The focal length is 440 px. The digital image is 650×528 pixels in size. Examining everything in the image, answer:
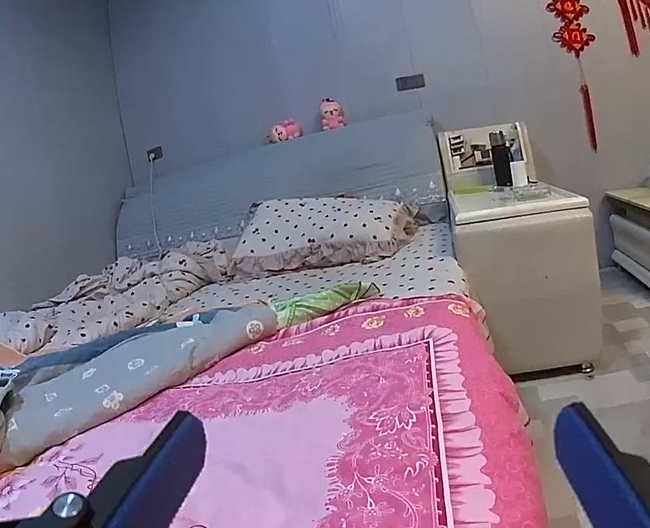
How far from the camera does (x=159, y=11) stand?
254.6 centimetres

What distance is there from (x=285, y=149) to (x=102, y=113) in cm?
139.4

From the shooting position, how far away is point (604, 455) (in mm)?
76

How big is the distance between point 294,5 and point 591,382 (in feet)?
8.254

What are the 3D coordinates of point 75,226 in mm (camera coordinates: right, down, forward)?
(-1502, -240, 2309)

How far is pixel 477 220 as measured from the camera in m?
1.303

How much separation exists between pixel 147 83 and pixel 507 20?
7.668 ft

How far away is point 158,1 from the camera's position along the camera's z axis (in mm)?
2528

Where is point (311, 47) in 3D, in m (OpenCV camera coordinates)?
(-0.110, -1.286, 2.379)

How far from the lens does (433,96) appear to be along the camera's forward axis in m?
2.282

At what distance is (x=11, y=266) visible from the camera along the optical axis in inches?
71.53

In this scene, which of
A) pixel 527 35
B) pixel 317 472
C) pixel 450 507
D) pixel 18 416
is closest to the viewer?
pixel 450 507

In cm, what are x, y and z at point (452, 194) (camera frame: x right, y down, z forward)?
(59.5, -33.3, 199.2)

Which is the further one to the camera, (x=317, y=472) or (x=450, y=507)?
(x=317, y=472)

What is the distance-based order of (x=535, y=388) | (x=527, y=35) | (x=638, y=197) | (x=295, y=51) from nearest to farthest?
(x=535, y=388) < (x=638, y=197) < (x=527, y=35) < (x=295, y=51)

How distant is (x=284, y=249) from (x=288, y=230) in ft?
0.370

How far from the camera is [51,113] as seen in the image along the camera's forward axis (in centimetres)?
216.2

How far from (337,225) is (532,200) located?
2.669ft

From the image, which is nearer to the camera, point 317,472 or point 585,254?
point 317,472

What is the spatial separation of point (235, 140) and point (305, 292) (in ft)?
4.906

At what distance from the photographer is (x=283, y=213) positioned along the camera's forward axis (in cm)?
203.4

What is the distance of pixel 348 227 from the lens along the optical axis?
5.945ft

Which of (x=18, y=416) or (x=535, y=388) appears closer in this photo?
(x=18, y=416)
